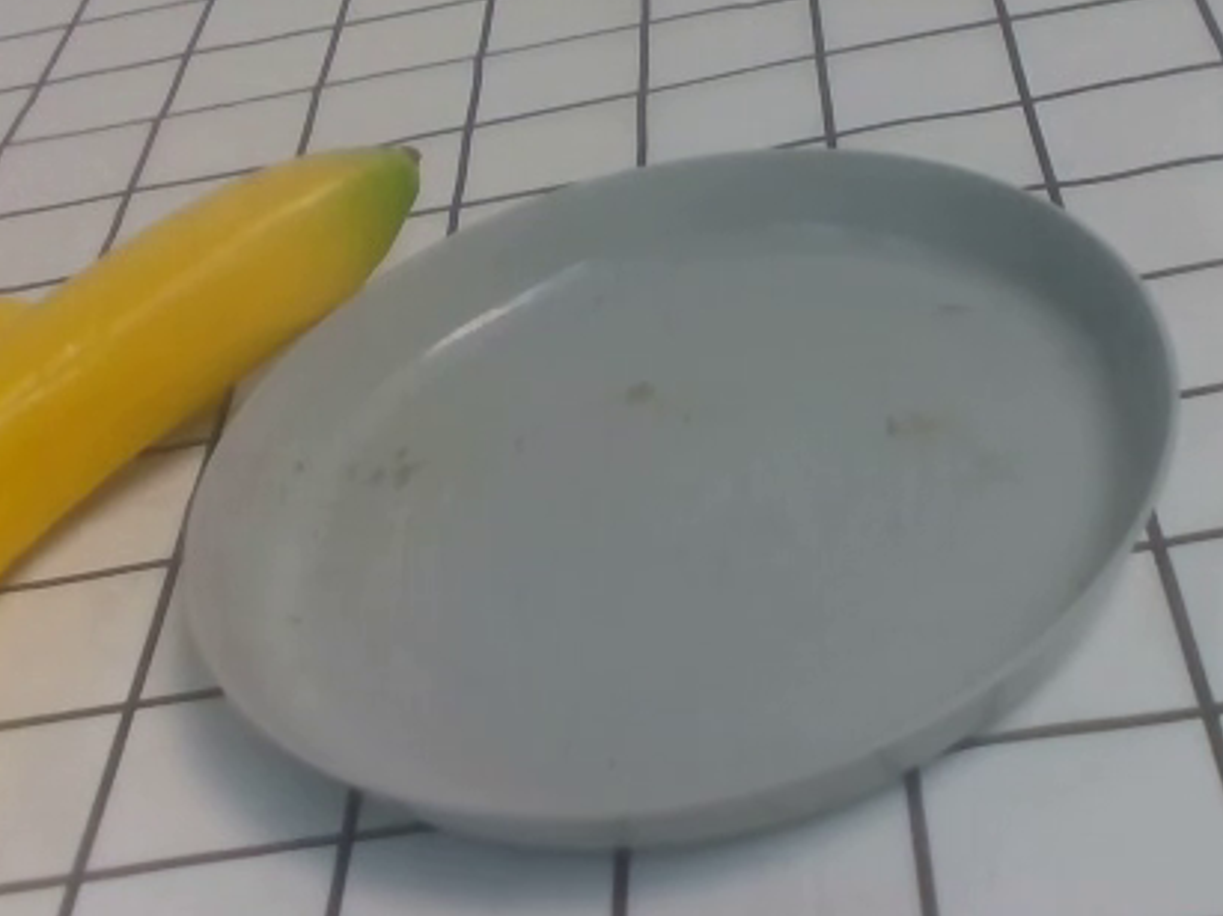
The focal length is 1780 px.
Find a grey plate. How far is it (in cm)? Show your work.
Position in the image: (703, 483)
Opposite edges: (192, 618), (1174, 387)
Span in the image = √((1174 - 192)² + (618 - 387)²) = 1009 px
Real span ≈ 17.8 cm
Depth = focal length × real span / span in the image = 1780 × 17.8 / 1009 = 31.4 cm
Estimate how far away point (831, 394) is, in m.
0.354
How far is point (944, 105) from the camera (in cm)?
43.5
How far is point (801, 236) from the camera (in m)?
0.395
